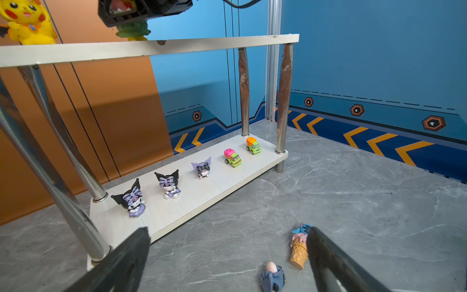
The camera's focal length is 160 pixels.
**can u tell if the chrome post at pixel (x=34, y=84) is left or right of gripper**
The chrome post at pixel (x=34, y=84) is positioned to the gripper's left.

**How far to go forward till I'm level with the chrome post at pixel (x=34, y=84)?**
In the pointing direction, the distance still to close between the jaws and the chrome post at pixel (x=34, y=84) is 21.8 centimeters.

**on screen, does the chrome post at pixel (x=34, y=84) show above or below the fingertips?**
The chrome post at pixel (x=34, y=84) appears above the fingertips in the shot.

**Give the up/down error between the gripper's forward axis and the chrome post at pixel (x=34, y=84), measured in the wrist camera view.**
In gripper coordinates, the vertical delta from the gripper's pointing axis to the chrome post at pixel (x=34, y=84) is 4.8 centimeters up.

